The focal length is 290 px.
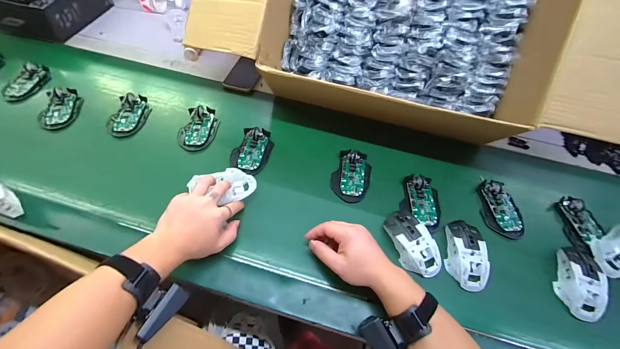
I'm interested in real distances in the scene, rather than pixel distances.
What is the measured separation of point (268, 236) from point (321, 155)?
203mm

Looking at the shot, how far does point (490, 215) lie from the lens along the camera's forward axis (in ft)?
1.74

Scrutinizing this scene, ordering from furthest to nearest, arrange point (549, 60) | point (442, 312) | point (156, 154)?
point (156, 154)
point (549, 60)
point (442, 312)

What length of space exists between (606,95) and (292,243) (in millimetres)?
542

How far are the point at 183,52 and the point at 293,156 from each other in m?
0.44

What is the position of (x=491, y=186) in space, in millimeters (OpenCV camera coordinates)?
(354, 22, 552)

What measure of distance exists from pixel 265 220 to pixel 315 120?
0.33 meters

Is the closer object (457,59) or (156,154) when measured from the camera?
(457,59)

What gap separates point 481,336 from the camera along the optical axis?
42.9 centimetres

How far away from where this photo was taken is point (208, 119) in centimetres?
62.2

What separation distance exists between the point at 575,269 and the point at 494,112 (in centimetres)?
31.8

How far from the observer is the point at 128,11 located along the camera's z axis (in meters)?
0.85

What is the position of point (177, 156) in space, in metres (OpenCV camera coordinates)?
(-0.310, -0.043, 0.669)

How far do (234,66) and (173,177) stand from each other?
1.026 ft

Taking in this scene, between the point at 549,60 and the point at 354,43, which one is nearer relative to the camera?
the point at 549,60

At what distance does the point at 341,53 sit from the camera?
63.1 cm

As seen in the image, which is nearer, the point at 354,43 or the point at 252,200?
the point at 252,200

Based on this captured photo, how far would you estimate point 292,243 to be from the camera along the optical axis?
501 millimetres

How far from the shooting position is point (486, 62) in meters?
0.58

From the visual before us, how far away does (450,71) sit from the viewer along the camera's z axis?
602 mm

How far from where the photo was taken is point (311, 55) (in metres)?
0.64

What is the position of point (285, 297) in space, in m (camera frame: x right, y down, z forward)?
(-0.038, 0.189, 0.443)

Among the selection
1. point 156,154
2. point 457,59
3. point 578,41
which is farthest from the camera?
point 156,154
